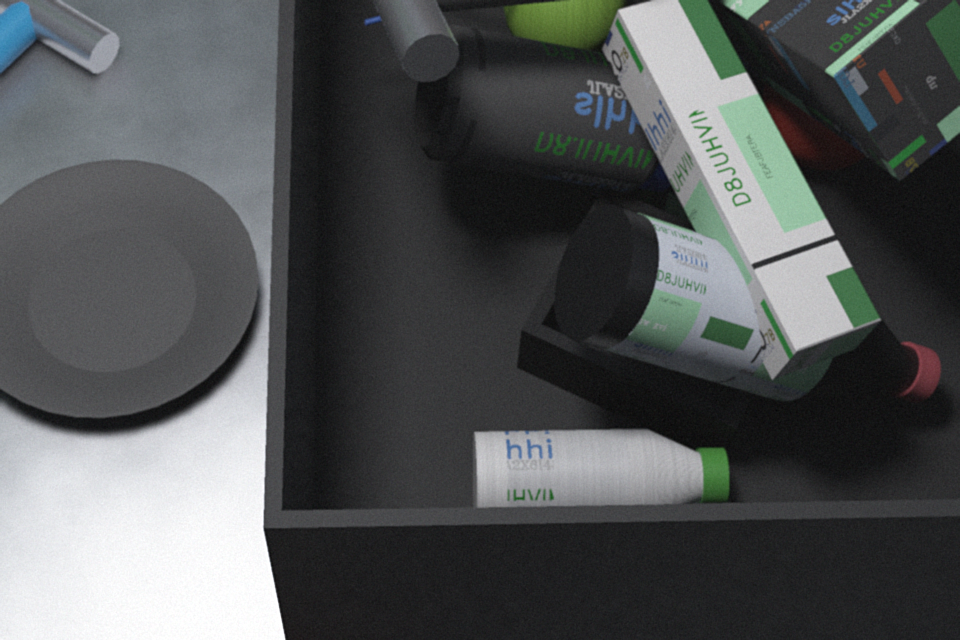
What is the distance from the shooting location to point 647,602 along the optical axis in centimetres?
72.9

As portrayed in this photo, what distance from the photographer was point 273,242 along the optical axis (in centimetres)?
70.5

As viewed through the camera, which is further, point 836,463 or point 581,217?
point 581,217

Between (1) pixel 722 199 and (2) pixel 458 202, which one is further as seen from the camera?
(2) pixel 458 202

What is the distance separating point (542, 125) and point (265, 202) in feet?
0.63

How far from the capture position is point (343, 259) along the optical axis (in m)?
0.96

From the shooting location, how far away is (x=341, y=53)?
1.03m

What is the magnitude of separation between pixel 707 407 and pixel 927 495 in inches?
5.25

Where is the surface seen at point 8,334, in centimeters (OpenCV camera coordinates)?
(-25.7, 0.8, 91.6)

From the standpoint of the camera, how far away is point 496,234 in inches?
38.12

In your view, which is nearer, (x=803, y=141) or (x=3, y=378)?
(x=3, y=378)

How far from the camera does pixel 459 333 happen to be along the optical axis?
935 millimetres

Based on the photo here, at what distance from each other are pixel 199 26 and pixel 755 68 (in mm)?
348

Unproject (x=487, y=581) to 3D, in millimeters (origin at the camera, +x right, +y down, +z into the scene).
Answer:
(3, 109, 700)

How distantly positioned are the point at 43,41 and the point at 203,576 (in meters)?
0.36

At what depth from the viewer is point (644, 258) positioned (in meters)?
0.78

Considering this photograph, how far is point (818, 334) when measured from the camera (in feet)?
2.57
